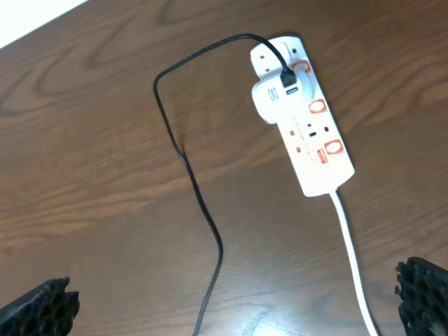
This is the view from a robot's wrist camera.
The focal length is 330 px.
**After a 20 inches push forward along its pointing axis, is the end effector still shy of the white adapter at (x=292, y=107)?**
no

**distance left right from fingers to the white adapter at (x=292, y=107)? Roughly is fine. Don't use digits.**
right three inches

